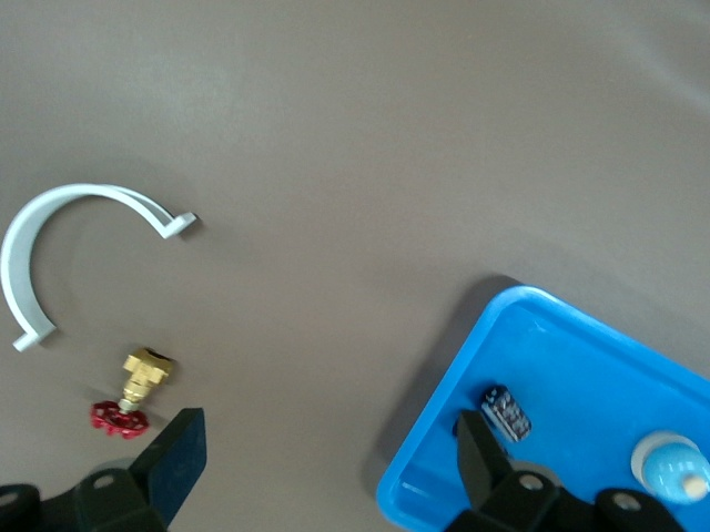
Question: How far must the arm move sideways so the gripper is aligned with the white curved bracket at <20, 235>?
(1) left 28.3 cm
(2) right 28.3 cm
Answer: (1)

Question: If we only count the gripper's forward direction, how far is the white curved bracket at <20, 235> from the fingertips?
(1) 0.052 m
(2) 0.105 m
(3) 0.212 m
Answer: (3)

